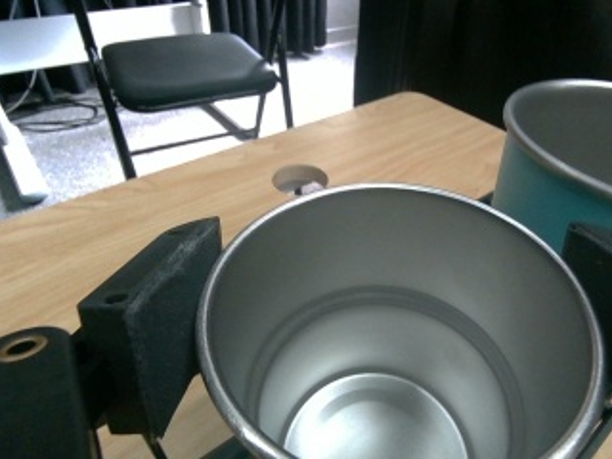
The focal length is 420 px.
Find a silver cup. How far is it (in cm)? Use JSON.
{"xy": [396, 316], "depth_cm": 11.6}
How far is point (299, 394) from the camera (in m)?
0.11
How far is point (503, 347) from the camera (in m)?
0.10
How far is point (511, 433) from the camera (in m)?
0.09
